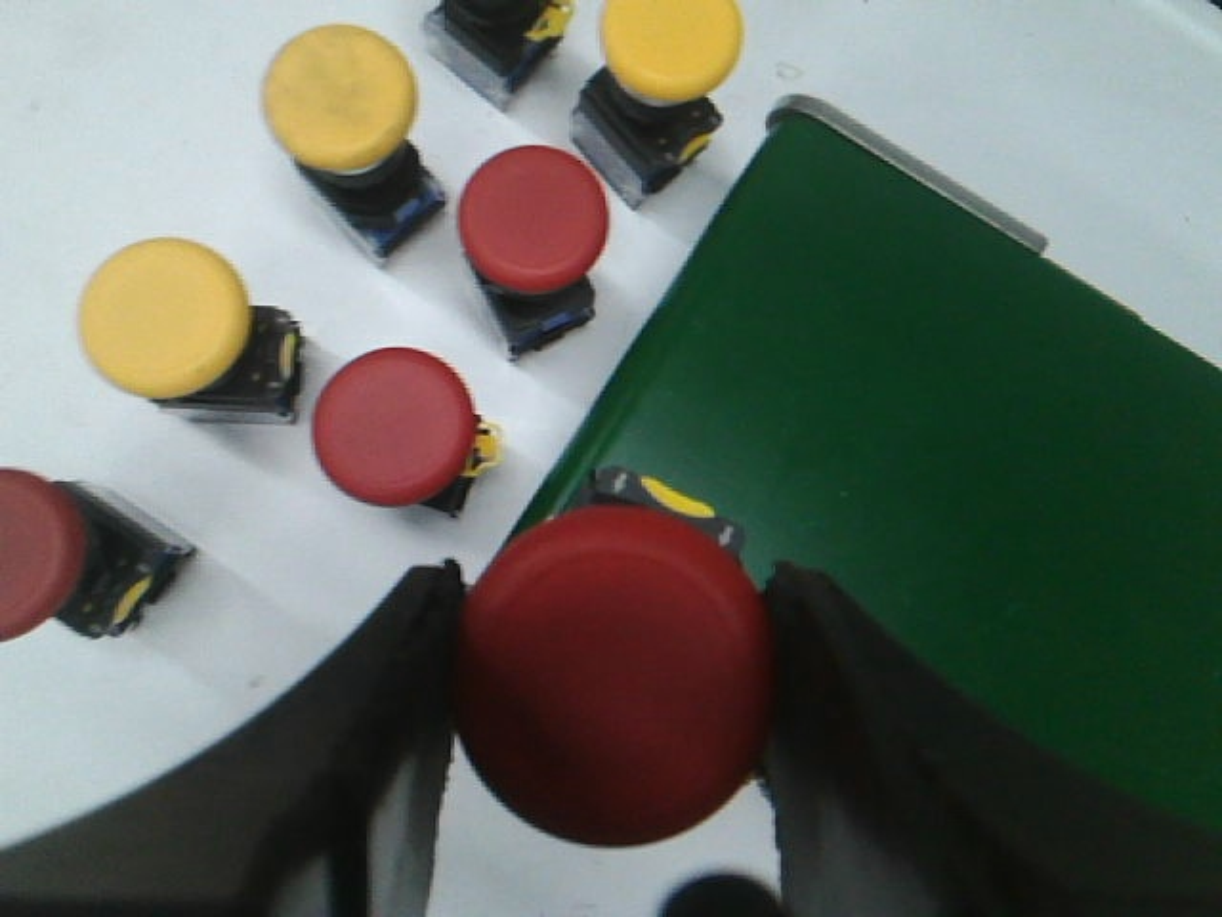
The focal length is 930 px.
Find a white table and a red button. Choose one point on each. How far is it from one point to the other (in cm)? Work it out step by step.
White table: at (117, 113), depth ≈ 30.3 cm
Red button: at (615, 667), depth ≈ 11.0 cm
Offset across the image ≈ 20.3 cm
Depth offset = 30.3 - 11.0 = 19.3 cm
Distance = sqrt(offset across the image^2 + depth offset^2) = sqrt(20.3^2 + 19.3^2) = 28.0 cm
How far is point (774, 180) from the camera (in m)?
0.248
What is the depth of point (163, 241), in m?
0.223
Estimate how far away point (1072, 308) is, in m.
0.249
